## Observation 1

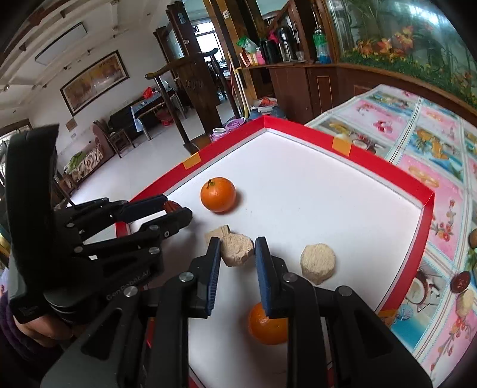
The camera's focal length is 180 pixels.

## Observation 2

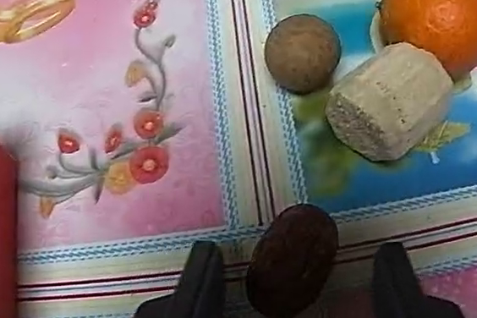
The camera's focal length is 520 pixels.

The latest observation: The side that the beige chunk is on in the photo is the right.
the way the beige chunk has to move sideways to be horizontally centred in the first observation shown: left.
